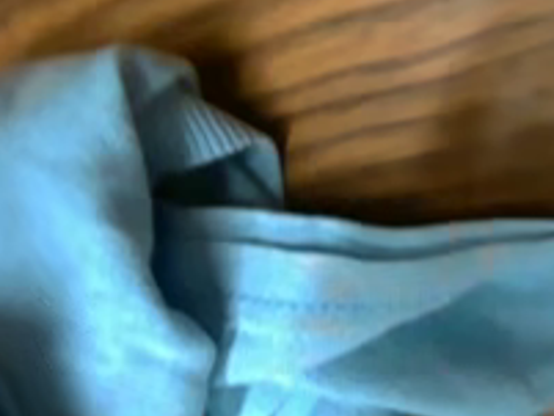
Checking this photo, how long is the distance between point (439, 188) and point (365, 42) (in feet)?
0.097

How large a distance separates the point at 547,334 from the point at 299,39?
6.9cm

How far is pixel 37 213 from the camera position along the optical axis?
156 mm

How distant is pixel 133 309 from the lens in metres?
0.153

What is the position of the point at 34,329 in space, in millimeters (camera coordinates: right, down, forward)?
(-39, 20, 158)

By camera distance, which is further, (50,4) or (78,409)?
(50,4)

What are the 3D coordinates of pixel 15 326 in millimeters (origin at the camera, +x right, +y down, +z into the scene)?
(-42, 19, 159)

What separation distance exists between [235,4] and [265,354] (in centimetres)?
6.3

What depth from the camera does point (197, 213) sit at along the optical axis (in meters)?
0.163

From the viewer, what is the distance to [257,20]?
16.5 cm

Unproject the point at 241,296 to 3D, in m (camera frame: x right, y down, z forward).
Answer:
(-0.005, 0.015, 0.160)

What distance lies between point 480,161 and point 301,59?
38 mm

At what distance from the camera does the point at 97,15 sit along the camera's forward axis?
0.182 meters

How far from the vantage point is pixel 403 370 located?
0.156 meters

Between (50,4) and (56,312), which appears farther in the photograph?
(50,4)

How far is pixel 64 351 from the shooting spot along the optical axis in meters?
0.158

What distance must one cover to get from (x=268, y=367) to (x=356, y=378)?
15 mm

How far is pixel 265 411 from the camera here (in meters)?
0.172

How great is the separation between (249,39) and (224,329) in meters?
0.053

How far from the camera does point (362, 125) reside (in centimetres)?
16.3
